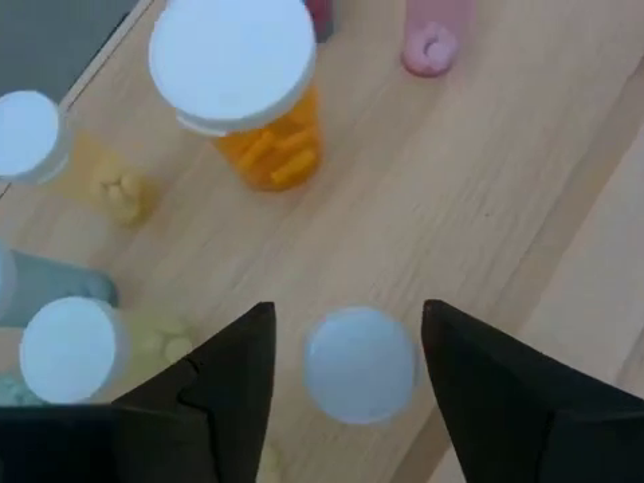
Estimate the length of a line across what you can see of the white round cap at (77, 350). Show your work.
Real size: about 2.7 cm
Endpoints: (20, 350), (129, 350)
Apparent size = 129 - 20 = 109 px
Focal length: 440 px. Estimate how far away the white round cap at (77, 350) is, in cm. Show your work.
Depth = focal length * real size / apparent size = 440 * 2.7 / 109 = 10.9 cm
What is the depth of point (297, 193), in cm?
17.4
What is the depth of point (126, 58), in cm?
19.7
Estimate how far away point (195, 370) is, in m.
0.069
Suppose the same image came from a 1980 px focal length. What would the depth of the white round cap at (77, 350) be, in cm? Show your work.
Depth = focal length * real size / apparent size = 1980 * 2.7 / 109 = 49.0 cm
